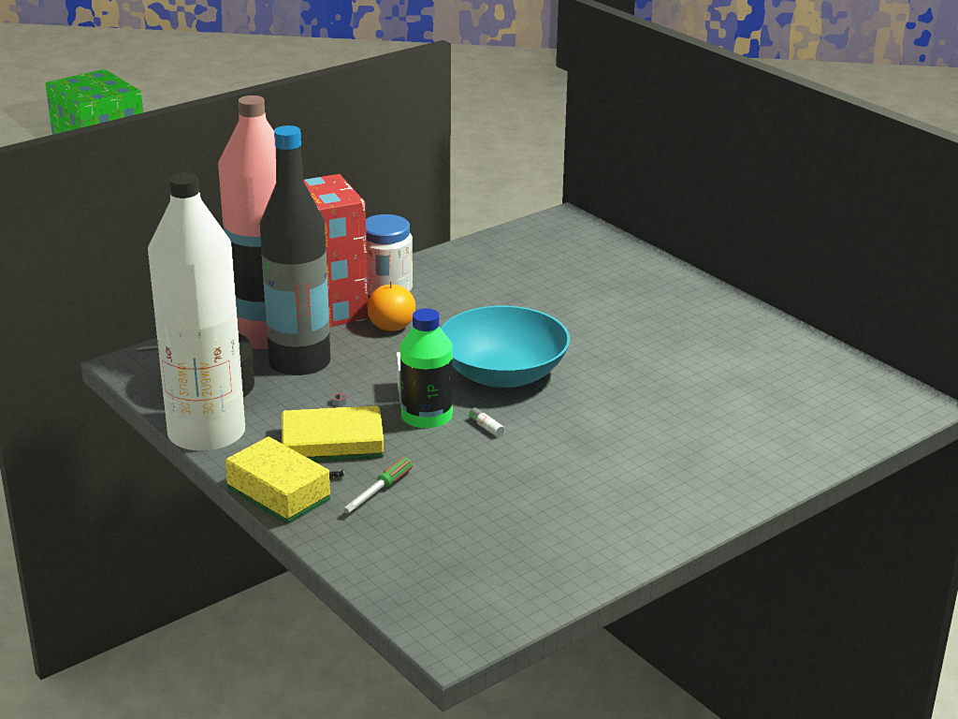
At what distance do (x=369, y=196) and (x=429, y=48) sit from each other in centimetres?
25.3

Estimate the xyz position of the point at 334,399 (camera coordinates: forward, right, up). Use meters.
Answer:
(1.839, -0.169, -0.047)

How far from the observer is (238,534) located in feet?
8.649

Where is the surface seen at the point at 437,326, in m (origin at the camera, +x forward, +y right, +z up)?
(1.761, -0.047, 0.037)

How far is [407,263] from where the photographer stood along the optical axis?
2.057 metres

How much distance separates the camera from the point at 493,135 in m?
4.498

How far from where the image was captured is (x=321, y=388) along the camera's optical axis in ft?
6.151

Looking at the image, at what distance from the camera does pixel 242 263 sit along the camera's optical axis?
1900mm

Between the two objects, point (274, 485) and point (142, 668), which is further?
point (142, 668)

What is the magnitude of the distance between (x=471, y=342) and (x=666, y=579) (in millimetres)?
479

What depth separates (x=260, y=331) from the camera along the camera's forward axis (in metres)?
1.943

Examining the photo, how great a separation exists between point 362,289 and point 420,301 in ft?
0.327

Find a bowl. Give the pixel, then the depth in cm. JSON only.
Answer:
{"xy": [505, 344], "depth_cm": 195.1}

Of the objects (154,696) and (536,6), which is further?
(536,6)

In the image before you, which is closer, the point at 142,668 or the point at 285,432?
the point at 285,432

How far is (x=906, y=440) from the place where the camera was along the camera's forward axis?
5.872 ft

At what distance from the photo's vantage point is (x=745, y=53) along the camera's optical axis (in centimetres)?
508.9

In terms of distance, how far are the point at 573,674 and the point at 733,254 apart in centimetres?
79.6

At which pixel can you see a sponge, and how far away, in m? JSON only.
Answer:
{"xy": [278, 479], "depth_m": 1.641}
